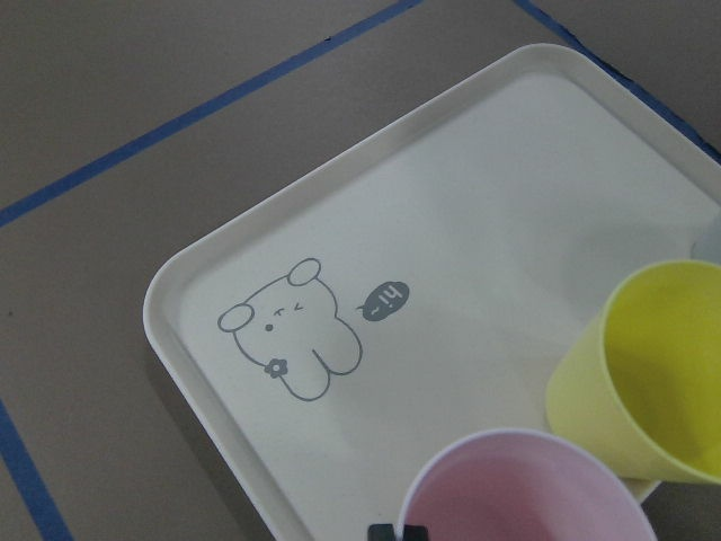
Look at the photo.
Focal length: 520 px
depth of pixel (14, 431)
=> 25.1 centimetres.
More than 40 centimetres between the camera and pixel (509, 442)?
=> No.
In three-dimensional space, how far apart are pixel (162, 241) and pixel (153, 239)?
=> 0.5 centimetres.
